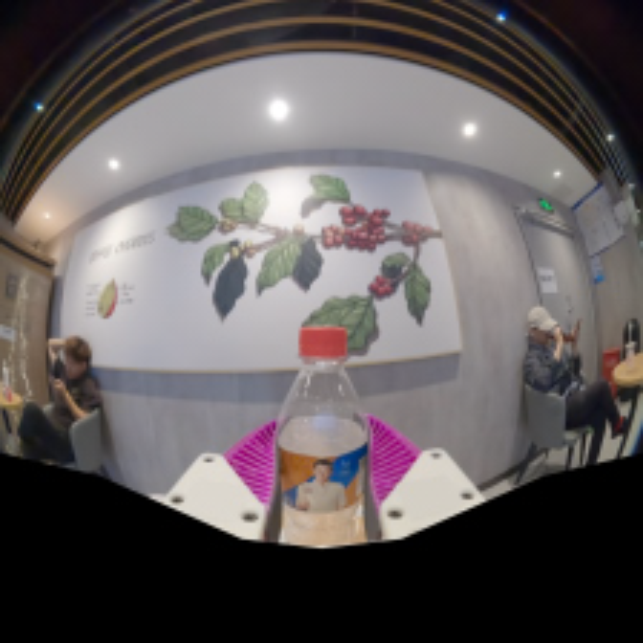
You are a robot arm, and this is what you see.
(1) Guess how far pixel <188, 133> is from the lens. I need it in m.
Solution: 1.14
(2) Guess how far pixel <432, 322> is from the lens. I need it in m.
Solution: 1.27
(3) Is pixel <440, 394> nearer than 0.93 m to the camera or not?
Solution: No.
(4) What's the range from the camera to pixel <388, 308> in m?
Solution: 1.28
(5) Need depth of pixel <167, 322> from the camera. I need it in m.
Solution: 1.25
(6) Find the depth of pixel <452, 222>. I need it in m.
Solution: 1.44
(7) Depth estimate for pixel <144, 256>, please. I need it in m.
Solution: 1.33
